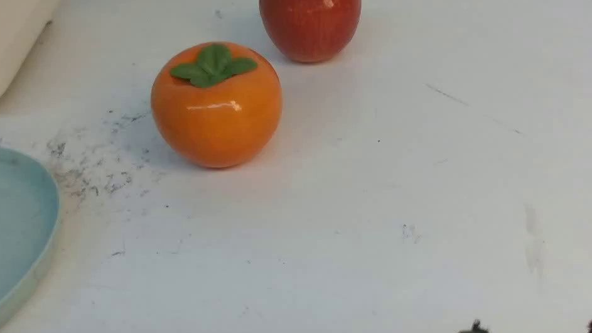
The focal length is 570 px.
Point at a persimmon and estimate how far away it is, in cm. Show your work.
Position in the image: (216, 90)
Endpoints: (151, 105), (281, 105)
Apparent size = 281 - 151 = 130 px
Physical size ≈ 7.9 cm
Depth = focal length * physical size / apparent size = 570 * 7.9 / 130 = 34.6 cm
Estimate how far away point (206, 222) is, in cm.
33.6
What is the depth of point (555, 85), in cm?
42.7
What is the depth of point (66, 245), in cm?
32.8
